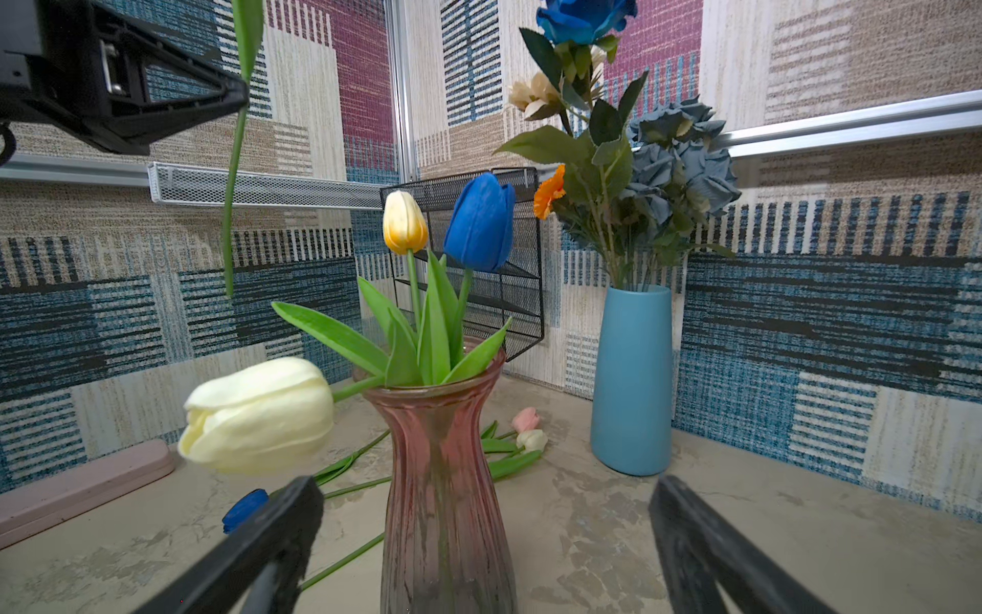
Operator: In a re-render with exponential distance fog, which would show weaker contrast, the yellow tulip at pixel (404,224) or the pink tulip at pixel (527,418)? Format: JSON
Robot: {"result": "the pink tulip"}
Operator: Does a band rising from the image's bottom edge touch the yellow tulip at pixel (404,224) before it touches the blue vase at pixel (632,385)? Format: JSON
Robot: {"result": "no"}
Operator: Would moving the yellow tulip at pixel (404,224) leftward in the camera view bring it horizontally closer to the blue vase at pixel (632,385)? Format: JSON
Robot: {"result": "no"}
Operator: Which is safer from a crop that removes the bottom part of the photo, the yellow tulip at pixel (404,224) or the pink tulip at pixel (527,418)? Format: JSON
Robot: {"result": "the yellow tulip"}
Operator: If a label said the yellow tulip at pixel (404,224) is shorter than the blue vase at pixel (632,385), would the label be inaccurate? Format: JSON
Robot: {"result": "no"}
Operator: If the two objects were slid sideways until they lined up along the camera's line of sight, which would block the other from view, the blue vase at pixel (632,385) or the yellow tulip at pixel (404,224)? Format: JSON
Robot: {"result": "the yellow tulip"}
